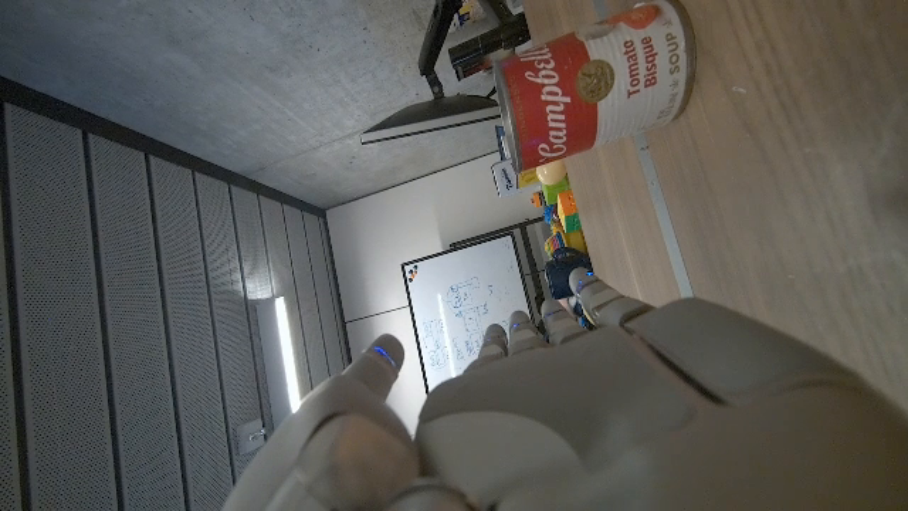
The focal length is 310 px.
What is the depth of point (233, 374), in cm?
152.2
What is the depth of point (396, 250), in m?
2.38
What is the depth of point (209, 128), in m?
1.45
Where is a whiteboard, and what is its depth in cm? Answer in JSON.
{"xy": [464, 283], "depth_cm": 202.4}
